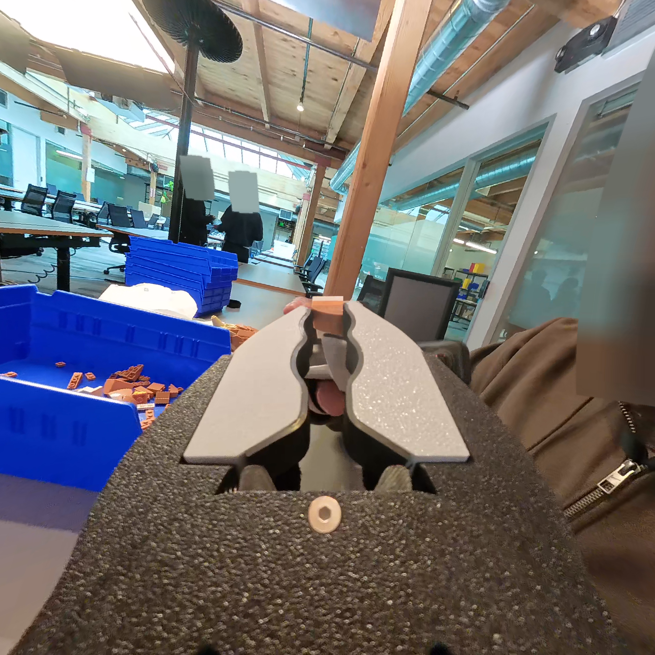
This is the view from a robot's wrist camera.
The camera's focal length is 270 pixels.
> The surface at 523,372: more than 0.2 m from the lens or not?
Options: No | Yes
Yes
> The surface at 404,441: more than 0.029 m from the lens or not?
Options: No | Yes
Yes
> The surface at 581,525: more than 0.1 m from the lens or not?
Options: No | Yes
Yes
